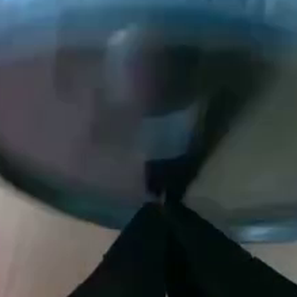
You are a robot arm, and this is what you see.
How far off is the can located at 182,55 from whoever took this picture?
[A] 2.8 cm
[B] 8.3 cm
[C] 4.0 cm
[D] 5.8 cm
Answer:
B
Say how far the can located at 182,55 is from pixel 187,173.
[A] 3.4 cm
[B] 6.8 cm
[C] 13.4 cm
[D] 1.7 cm
Answer:
A
What's the z-distance of pixel 83,2 from the camera?
[A] 13.7 cm
[B] 1.9 cm
[C] 3.7 cm
[D] 7.1 cm
Answer:
D
how much behind pixel 202,42 is pixel 112,208
[A] 13.2 cm
[B] 4.3 cm
[C] 7.5 cm
Answer:
B
What depth would a depth sensor at the camera report for pixel 34,174?
[A] 27.7 cm
[B] 11.7 cm
[C] 18.0 cm
Answer:
B
